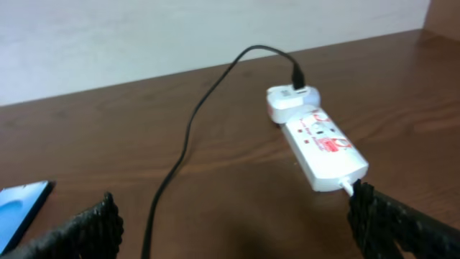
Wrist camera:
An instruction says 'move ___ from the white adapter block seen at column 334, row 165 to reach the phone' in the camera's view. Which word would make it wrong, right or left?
Right.

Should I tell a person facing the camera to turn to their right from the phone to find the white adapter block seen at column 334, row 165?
No.

